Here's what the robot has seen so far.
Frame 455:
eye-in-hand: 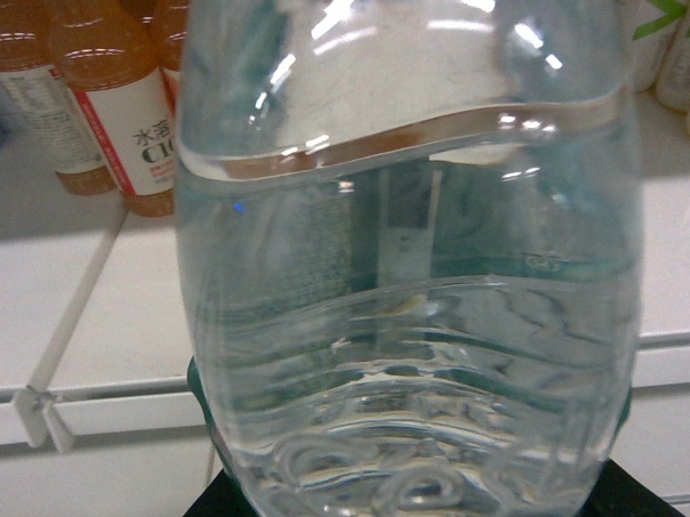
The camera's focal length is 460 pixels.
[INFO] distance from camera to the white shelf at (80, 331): 29 cm
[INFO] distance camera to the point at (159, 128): 33 cm
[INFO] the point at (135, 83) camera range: 31 cm
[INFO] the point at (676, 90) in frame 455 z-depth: 42 cm
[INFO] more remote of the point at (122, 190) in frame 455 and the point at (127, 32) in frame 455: The point at (122, 190) in frame 455
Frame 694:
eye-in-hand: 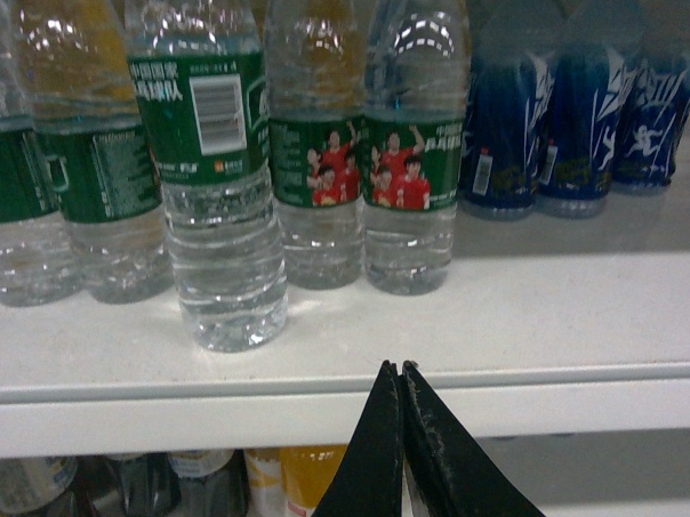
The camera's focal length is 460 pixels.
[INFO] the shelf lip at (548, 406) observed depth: 24 cm
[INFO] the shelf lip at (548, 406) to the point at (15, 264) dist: 34 cm
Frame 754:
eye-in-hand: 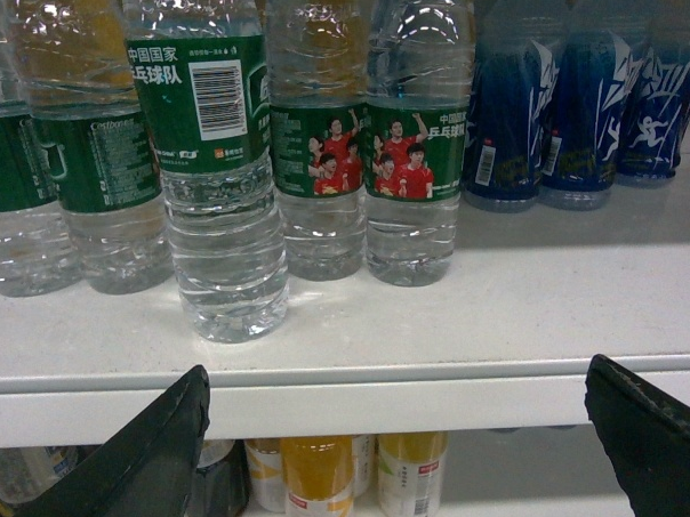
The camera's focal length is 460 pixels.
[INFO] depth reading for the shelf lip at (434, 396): 24 cm
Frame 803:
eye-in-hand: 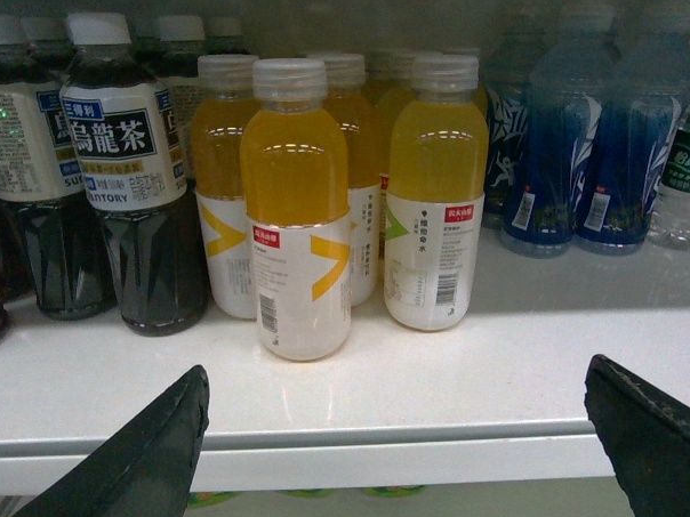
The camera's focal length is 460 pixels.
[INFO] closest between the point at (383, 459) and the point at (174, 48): The point at (383, 459)
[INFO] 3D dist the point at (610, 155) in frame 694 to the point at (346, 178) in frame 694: 27 cm
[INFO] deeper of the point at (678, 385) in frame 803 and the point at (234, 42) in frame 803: The point at (234, 42) in frame 803
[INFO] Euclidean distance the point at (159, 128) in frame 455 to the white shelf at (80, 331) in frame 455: 15 cm
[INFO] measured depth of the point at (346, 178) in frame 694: 29 cm
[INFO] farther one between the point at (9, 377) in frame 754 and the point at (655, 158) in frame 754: The point at (655, 158) in frame 754
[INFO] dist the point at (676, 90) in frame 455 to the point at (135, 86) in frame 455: 46 cm
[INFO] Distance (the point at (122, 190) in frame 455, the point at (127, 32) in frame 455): 12 cm
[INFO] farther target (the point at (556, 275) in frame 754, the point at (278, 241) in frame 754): The point at (556, 275) in frame 754
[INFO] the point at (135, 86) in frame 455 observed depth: 31 cm
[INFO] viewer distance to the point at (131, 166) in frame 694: 28 cm
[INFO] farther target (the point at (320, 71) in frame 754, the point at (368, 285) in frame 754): The point at (368, 285) in frame 754
